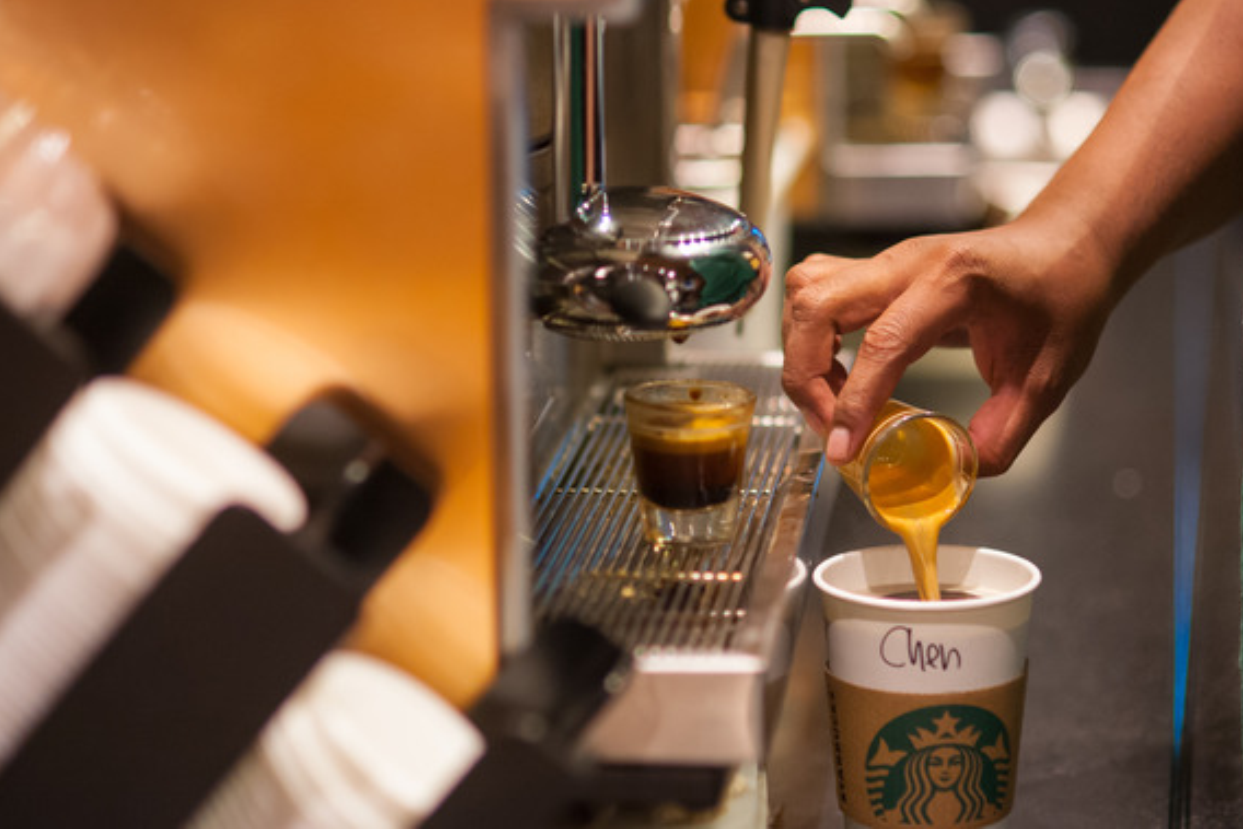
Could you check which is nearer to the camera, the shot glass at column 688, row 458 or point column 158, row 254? point column 158, row 254
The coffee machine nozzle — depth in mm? 935
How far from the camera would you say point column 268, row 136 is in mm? 829
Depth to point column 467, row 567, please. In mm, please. 837
